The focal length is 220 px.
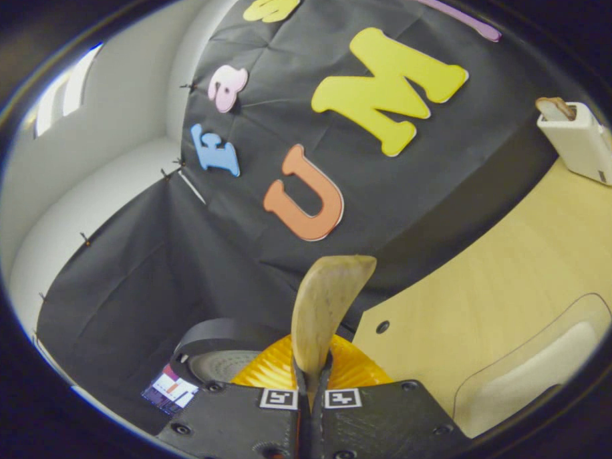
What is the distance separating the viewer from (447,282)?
504 mm

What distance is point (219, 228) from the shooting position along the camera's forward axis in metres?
1.030

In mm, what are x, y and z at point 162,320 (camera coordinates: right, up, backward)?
(-744, -504, -859)

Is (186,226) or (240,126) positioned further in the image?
(186,226)

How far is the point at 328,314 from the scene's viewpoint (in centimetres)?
8.8

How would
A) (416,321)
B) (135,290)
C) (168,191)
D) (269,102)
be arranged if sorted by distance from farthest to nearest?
1. (168,191)
2. (135,290)
3. (269,102)
4. (416,321)

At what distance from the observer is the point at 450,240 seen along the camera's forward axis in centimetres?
56.1

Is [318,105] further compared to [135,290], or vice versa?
[135,290]

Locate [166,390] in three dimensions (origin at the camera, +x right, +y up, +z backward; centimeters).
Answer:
(-82.0, -100.7, -71.1)

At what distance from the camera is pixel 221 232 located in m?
1.030

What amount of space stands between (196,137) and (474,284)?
1204mm

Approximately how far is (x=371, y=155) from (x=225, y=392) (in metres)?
0.627

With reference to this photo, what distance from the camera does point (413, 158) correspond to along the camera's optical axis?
505 mm

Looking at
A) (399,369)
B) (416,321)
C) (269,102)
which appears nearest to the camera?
(399,369)

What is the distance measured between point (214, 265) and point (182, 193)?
1.575 ft

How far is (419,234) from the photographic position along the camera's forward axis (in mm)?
603

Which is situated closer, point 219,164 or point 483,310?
point 483,310

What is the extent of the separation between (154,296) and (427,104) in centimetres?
134.8

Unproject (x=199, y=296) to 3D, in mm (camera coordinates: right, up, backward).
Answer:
(-560, -381, -1004)

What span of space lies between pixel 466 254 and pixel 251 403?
65.1 centimetres

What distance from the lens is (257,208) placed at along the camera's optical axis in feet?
2.914

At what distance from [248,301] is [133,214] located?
761 mm

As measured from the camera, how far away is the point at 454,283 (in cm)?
47.3
